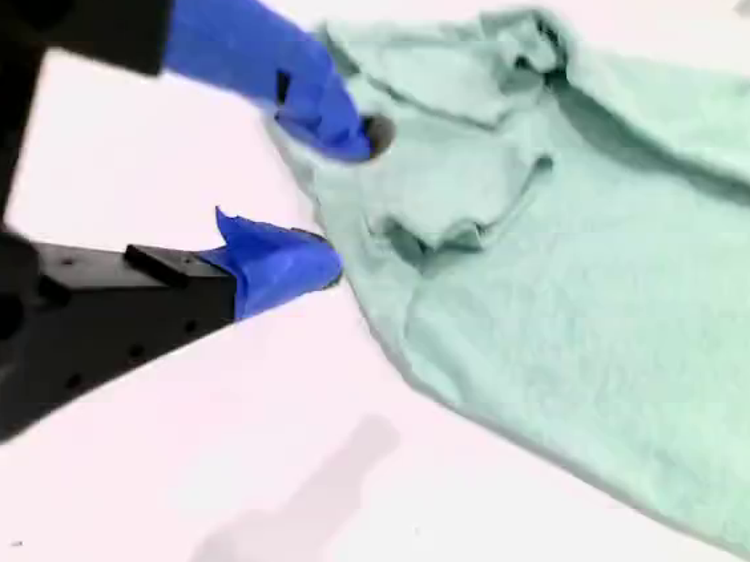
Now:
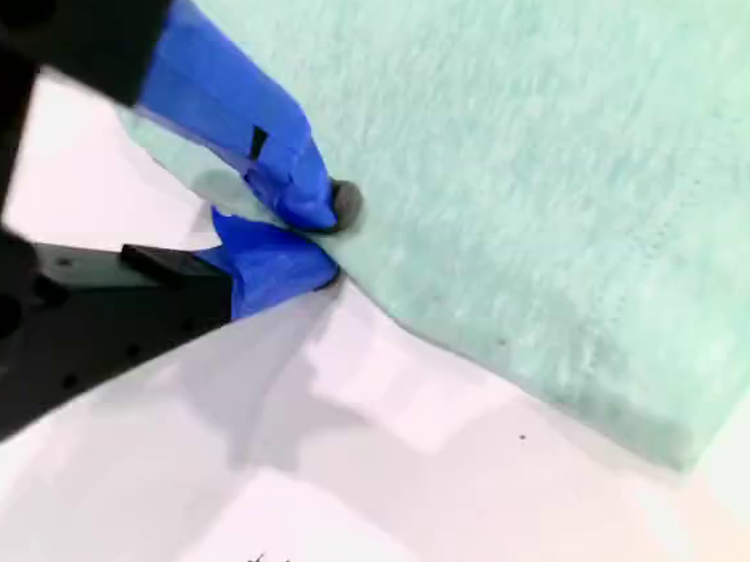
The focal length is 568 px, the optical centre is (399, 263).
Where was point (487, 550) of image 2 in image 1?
out of view
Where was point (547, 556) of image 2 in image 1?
out of view
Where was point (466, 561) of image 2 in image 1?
out of view
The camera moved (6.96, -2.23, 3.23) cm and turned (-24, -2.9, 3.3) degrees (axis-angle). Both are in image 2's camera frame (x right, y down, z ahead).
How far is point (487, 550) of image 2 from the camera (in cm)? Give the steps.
Match in image 1: out of view, so can't triangulate
Estimated depth ≈ 11.4 cm
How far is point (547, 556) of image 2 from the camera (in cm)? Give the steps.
Match in image 1: out of view, so can't triangulate
Estimated depth ≈ 11.1 cm
